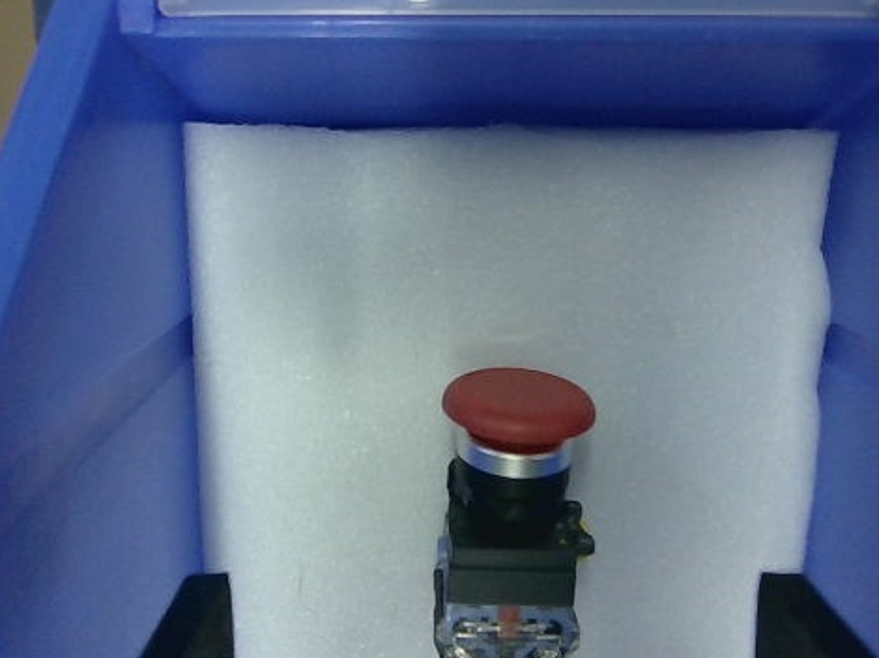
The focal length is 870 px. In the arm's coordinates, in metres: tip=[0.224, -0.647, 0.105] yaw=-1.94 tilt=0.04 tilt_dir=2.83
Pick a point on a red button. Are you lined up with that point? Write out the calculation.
Red button: pixel (524, 412)
Spot straight below the gripper: (487, 483)
Offset right in the image ≈ 0.009 m
Offset up in the image ≈ 0.018 m
Image right, in the arm's axes = (cos(yaw), sin(yaw)) = (cos(-1.94), sin(-1.94)) = (-0.361, -0.933)
Image up, in the arm's axes = (-sin(yaw), cos(yaw)) = (0.933, -0.361)
Move = offset right * image right + offset up * image up = 0.009 * (-0.361, -0.933) + 0.018 * (0.933, -0.361) = (0.014, -0.015) m
Goal = tip + move = (0.224, -0.647) + (0.014, -0.015) = (0.238, -0.662) m
Distance to move = sqrt(0.014^2 + (-0.015)^2) = 0.021 m
Lined up (within 0.02 m)? 0.021 >= 0.02, so no
